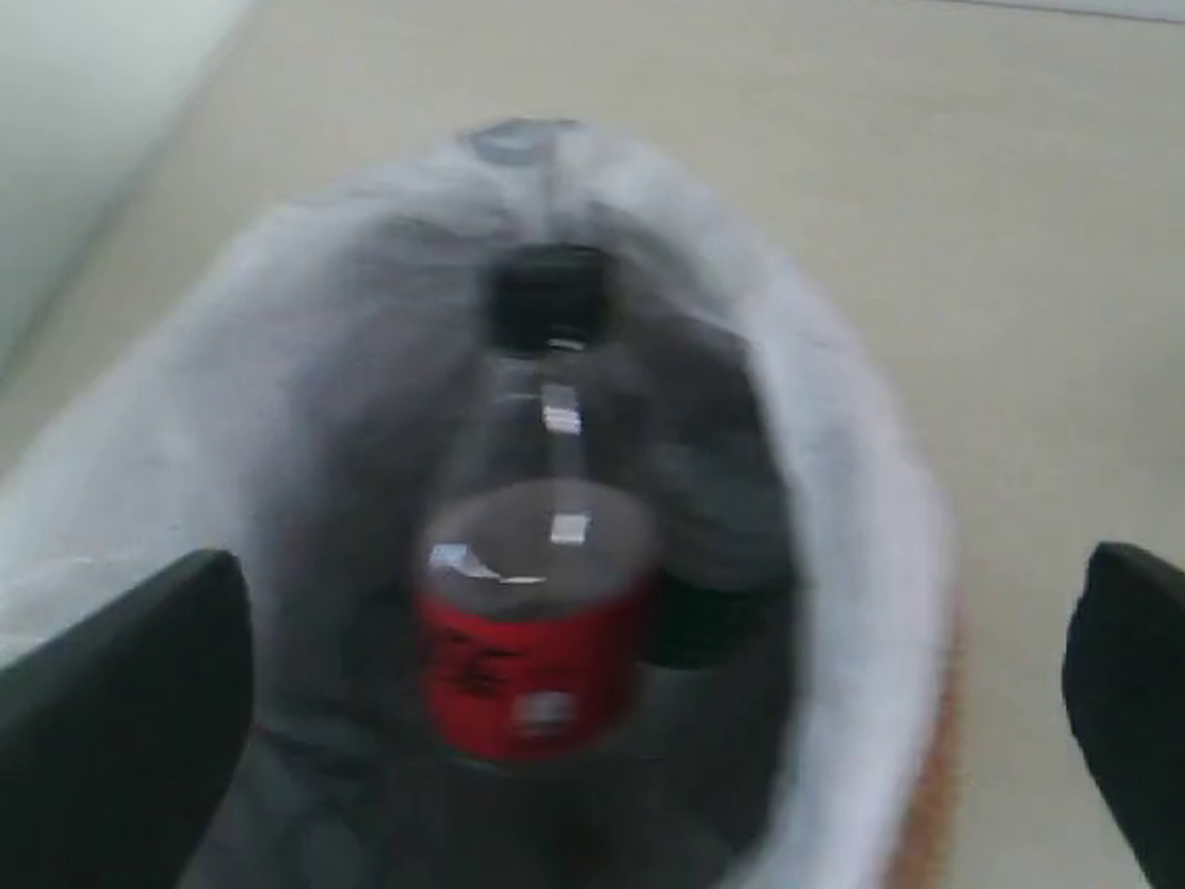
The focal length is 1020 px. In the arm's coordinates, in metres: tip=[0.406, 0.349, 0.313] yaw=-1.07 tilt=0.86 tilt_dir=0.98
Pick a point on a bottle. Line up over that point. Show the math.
Bottle: pixel (530, 596)
Spot straight below the gripper: (841, 668)
Offset right in the picture ≈ -0.094 m
Offset up in the picture ≈ 0.023 m
Picture right, in the arm's axes = (cos(yaw), sin(yaw)) = (cos(-1.07), sin(-1.07)) = (0.480, -0.877)
Picture up, in the arm's axes = (-sin(yaw), cos(yaw)) = (0.877, 0.480)
Move = offset right × picture right + offset up × picture up = -0.094 × (0.480, -0.877) + 0.023 × (0.877, 0.480) = (-0.025, 0.093) m
New position = tip + move = (0.406, 0.349) + (-0.025, 0.093) = (0.381, 0.442) m
Distance to move = √((-0.025)² + 0.093²) = 0.096 m
Lined up before moving (within 0.02 m)? 0.096 ≥ 0.02, so no
